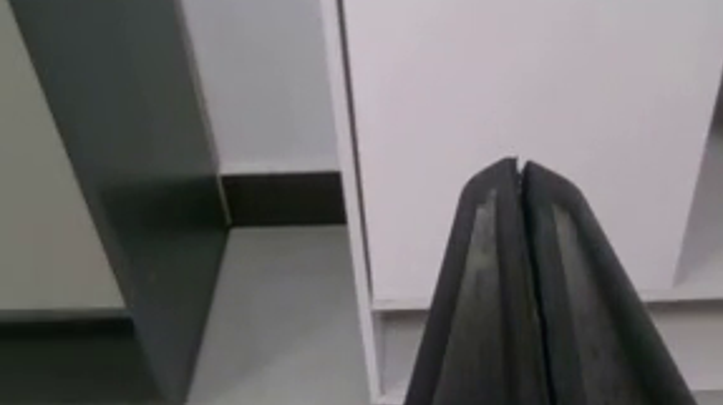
> Looking at this photo, what's the depth of the surface at (595, 116)?
A: 15 in
B: 21 in
B
> Looking at this photo, what's the depth of the surface at (311, 366)?
A: 17 in
B: 31 in
B
> Looking at this photo, what's the depth of the surface at (384, 49)?
A: 11 in
B: 36 in
C: 20 in
D: 6 in
C
> Looking at this photo, what's the depth of the surface at (633, 142)?
A: 5 in
B: 10 in
C: 21 in
C
> Looking at this photo, what's the depth of the surface at (421, 154)?
A: 43 in
B: 22 in
C: 87 in
D: 172 in
B
